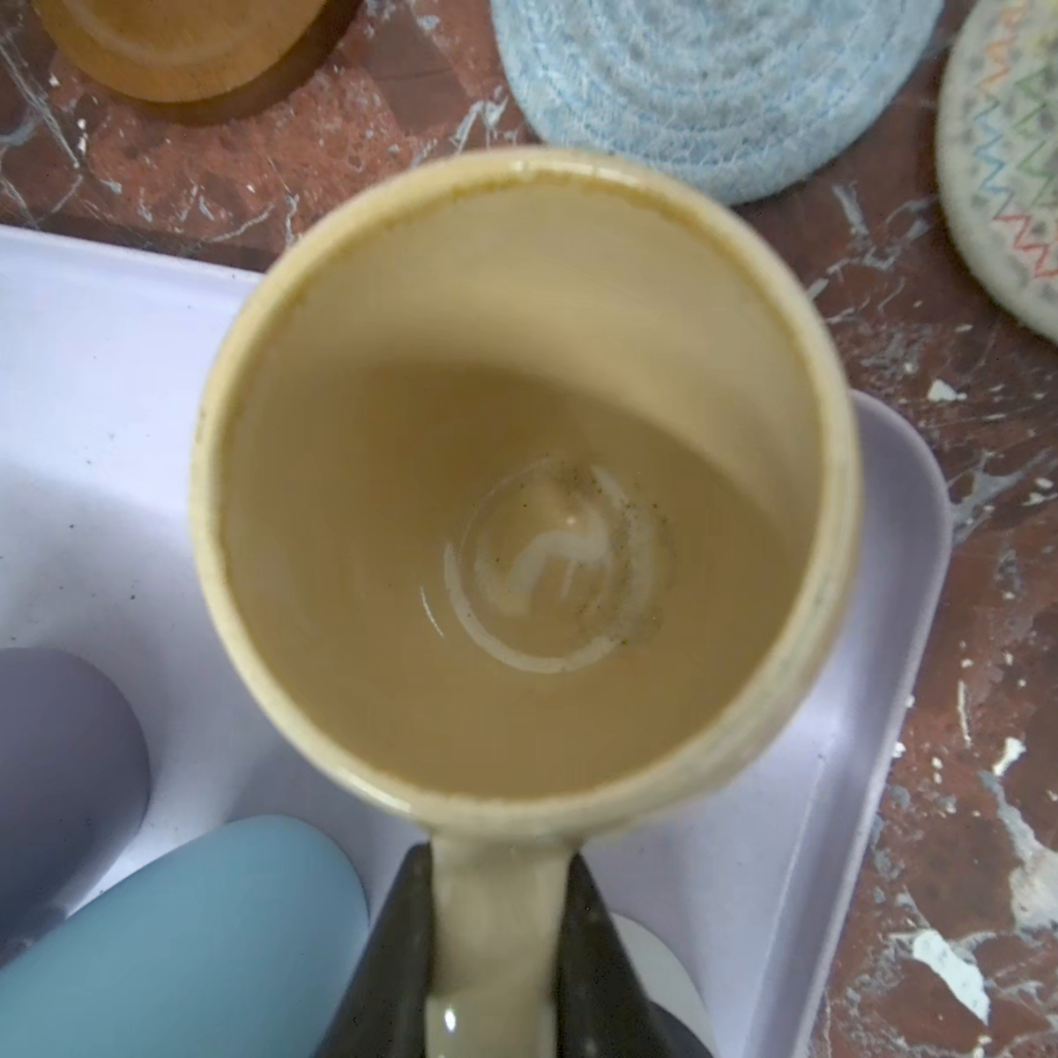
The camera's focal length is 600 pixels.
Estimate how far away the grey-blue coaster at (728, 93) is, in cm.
14.5
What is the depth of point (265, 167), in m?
0.18
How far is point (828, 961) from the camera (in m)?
0.16
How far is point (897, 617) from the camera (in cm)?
15.0
